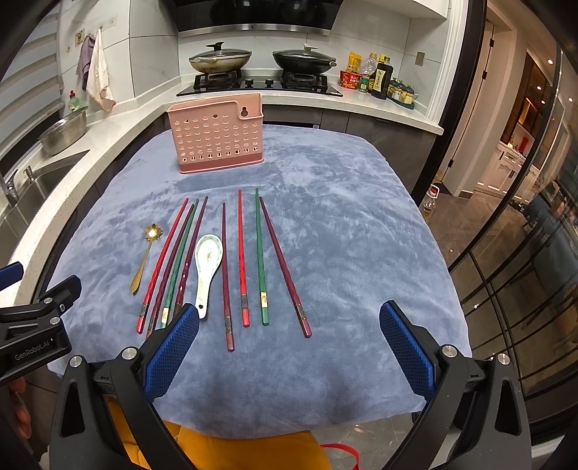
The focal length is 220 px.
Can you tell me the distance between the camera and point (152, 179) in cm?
41.0

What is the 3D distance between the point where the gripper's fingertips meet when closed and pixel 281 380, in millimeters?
128

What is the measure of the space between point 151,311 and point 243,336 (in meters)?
0.124

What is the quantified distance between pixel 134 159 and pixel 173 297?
46.4 centimetres

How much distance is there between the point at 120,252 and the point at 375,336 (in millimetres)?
385

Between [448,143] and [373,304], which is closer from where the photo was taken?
[373,304]

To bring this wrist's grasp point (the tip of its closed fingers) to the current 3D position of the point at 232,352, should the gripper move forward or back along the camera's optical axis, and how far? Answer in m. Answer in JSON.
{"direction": "forward", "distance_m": 0.087}

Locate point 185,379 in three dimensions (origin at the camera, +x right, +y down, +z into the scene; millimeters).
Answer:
(-112, 146, 188)

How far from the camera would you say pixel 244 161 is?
449 mm

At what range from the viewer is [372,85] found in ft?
3.326

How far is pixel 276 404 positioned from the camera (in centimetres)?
18.3

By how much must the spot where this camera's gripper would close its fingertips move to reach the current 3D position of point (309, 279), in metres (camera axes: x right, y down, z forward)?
(0.023, 0.010, 0.154)

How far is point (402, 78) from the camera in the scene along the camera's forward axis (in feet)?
3.467

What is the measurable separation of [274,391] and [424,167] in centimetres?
129.6

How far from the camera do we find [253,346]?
0.224 meters

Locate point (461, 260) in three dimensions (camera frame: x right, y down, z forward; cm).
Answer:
(83.0, 8.3, 85.5)

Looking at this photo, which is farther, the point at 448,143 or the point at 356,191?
the point at 448,143

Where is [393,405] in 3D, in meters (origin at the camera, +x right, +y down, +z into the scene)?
(0.115, 0.180, 0.180)

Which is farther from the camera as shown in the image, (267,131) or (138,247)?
(267,131)

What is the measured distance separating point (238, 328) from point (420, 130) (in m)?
1.155

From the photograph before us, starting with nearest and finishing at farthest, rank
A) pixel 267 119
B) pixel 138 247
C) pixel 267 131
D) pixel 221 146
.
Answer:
1. pixel 138 247
2. pixel 221 146
3. pixel 267 131
4. pixel 267 119

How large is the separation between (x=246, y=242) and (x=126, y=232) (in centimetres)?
21.6

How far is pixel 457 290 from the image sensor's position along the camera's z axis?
1.144m

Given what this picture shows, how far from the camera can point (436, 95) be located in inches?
31.38

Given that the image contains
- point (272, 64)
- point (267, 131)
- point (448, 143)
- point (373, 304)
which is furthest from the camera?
point (272, 64)

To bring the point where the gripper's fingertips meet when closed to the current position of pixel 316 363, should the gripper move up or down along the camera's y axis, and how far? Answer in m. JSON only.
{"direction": "down", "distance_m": 0.093}

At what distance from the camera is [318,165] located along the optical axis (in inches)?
18.01
